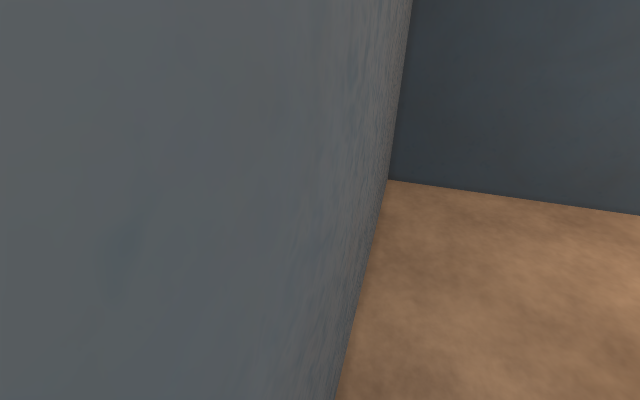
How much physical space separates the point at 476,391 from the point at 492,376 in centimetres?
9.1

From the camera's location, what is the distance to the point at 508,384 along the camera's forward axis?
39.60 inches

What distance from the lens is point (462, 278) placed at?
1.37 meters

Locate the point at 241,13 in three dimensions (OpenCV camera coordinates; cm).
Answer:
(-4.0, -9.4, 14.4)

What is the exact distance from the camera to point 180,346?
141mm

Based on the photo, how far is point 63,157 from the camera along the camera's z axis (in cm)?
7.9

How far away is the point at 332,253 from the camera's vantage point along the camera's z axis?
19.30 inches

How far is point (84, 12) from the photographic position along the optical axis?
78 mm

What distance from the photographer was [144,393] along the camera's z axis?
12.3 centimetres

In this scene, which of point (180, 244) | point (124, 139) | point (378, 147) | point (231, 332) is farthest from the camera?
point (378, 147)

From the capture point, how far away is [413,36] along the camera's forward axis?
5.048 feet

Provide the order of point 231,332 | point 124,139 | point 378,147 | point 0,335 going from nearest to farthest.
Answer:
1. point 0,335
2. point 124,139
3. point 231,332
4. point 378,147

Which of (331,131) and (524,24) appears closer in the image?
(331,131)

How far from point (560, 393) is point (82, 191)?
1.43 meters

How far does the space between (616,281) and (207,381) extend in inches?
74.51

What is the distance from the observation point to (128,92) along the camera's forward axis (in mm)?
94

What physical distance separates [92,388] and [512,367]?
1.35 metres

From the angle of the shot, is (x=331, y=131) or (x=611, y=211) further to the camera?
(x=611, y=211)

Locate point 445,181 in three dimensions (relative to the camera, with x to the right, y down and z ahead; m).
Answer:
(0.865, -0.128, 1.964)

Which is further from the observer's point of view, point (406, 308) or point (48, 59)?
point (406, 308)

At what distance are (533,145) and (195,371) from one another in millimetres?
2045

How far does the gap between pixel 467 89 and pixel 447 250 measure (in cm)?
90.9

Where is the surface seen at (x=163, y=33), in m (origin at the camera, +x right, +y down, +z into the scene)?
(-0.057, -0.060, 0.103)
